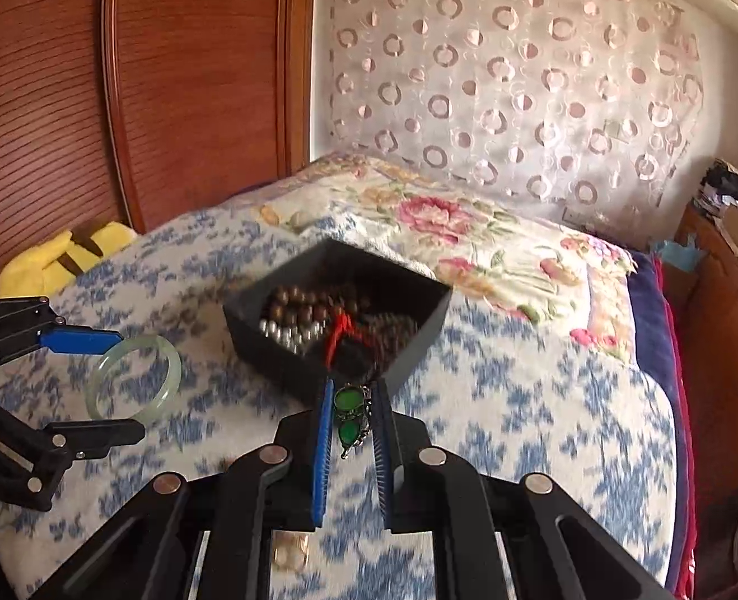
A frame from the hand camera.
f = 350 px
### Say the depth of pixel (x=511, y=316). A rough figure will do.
0.33 meters

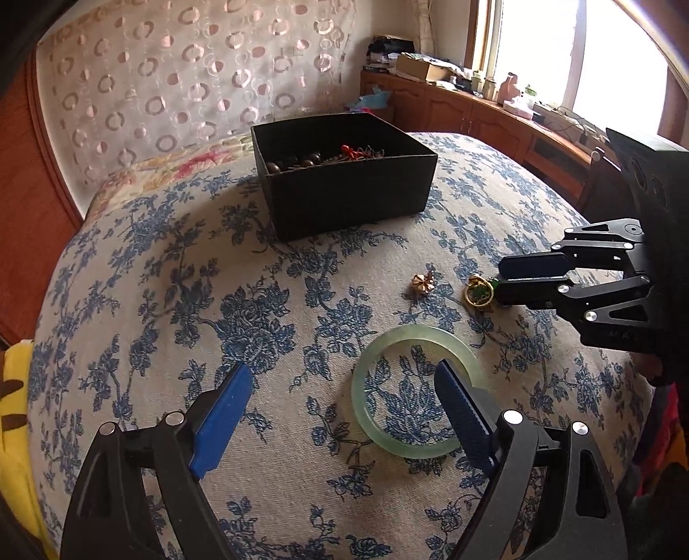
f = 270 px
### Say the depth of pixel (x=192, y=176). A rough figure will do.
0.26 meters

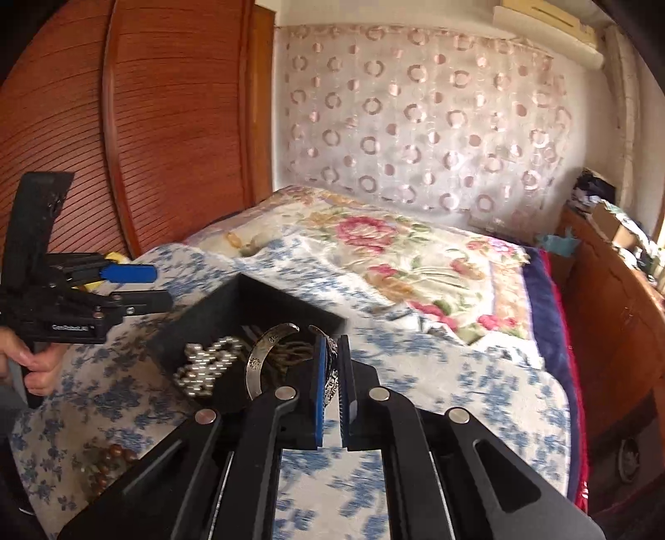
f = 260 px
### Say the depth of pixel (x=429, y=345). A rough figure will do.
0.25 meters

